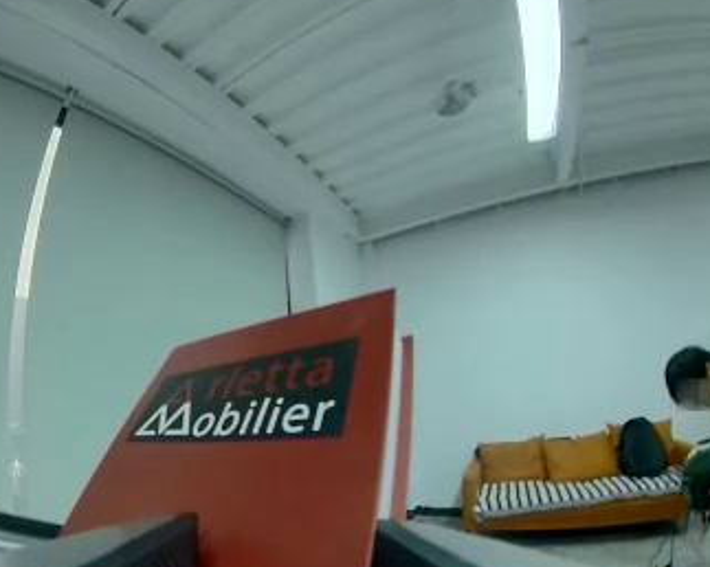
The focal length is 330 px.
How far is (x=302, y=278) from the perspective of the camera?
251.0 cm

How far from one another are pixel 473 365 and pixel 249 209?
2203 millimetres

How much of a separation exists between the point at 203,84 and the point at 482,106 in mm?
1775

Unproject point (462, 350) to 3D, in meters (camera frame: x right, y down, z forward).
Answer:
(0.956, 0.561, 2.875)

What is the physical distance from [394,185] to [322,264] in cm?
102.8

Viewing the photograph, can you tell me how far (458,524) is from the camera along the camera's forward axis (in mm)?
2287

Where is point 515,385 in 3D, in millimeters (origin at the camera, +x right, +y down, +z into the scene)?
(1366, 796, 2627)

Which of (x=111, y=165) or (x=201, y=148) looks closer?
(x=111, y=165)

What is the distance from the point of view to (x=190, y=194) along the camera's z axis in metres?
1.774

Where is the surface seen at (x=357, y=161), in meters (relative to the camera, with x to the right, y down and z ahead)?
(0.033, -0.965, 2.657)

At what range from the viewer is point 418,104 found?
219.2 cm

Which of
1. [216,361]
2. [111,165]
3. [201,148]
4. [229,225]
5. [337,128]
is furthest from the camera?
[337,128]

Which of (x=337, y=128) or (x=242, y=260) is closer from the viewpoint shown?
(x=242, y=260)

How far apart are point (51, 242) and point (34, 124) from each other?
572 millimetres

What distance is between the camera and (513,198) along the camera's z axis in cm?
297.1

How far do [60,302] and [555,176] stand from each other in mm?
3556

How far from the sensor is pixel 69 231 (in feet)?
3.450

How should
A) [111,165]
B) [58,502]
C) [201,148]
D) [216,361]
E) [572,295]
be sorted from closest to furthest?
1. [216,361]
2. [58,502]
3. [111,165]
4. [201,148]
5. [572,295]

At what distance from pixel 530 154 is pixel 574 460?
7.884 feet

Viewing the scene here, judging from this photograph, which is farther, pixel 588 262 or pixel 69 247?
pixel 588 262

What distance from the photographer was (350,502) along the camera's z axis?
8.2cm

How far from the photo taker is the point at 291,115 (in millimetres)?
2109

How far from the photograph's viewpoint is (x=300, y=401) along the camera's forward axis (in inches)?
4.33
